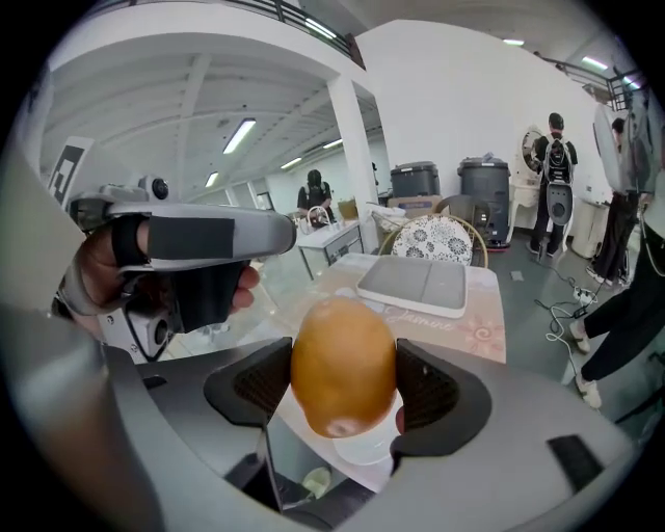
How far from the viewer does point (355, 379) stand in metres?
0.065

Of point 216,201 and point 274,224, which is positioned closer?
point 274,224

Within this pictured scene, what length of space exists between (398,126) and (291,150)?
3.497 meters

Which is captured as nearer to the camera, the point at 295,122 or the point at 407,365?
the point at 407,365

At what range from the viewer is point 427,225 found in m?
0.741

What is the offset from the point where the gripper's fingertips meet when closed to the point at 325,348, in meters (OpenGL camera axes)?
(0.001, 0.011, 0.034)

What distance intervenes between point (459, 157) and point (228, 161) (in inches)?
190.61

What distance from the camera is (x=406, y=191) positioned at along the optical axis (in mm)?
1656

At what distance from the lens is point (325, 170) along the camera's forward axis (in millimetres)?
4819

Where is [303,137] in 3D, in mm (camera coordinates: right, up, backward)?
(-899, 3368, -3441)

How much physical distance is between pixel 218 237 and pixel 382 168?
5082 mm

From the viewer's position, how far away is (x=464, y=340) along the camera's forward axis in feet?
0.838

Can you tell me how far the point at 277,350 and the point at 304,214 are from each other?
196.8 centimetres

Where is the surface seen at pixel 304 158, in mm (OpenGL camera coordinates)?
(-1128, 3645, -4724)

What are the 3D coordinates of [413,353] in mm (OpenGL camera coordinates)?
(37, -44, -66)

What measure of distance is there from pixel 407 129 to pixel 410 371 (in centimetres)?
278.3

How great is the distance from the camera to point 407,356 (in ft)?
0.228

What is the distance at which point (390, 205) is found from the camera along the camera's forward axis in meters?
1.709

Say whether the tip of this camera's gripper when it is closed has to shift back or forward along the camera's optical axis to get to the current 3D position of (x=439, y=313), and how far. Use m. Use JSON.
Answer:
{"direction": "forward", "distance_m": 0.217}

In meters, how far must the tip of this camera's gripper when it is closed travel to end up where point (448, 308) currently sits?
0.332

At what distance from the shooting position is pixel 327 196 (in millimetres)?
1899

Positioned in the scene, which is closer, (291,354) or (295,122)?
(291,354)

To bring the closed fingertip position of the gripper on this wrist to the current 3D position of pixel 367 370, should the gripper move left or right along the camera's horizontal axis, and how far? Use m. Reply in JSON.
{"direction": "right", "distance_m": 0.021}

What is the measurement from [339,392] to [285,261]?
3671 mm

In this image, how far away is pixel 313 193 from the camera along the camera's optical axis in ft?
5.786

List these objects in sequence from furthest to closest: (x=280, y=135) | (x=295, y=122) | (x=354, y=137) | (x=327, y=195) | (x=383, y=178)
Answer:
(x=383, y=178) > (x=280, y=135) > (x=295, y=122) > (x=327, y=195) > (x=354, y=137)

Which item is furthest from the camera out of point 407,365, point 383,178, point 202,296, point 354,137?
point 383,178
